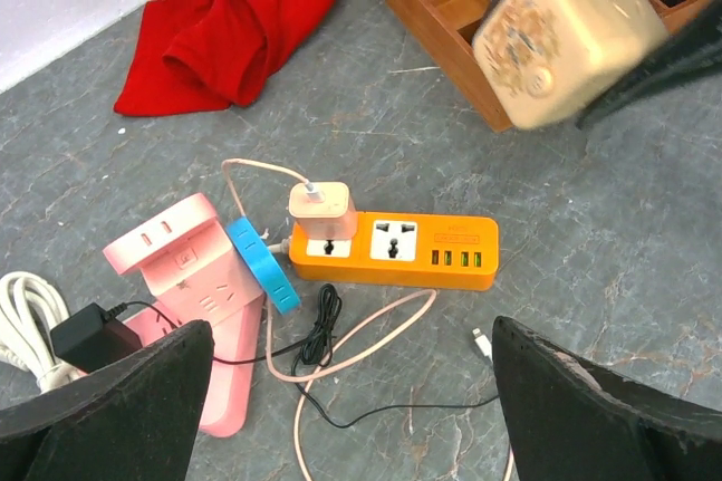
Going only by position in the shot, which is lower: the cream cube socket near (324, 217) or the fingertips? the fingertips
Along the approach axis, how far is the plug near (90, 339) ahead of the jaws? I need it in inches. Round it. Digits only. 3
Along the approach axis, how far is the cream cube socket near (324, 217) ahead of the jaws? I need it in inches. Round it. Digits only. 6
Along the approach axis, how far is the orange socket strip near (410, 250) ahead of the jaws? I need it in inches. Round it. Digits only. 6
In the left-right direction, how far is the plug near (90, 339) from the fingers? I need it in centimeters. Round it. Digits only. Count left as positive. 17
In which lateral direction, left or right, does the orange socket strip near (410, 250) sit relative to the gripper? right
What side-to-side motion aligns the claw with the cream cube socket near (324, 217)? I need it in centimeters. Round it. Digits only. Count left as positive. 2
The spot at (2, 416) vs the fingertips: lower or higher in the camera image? lower
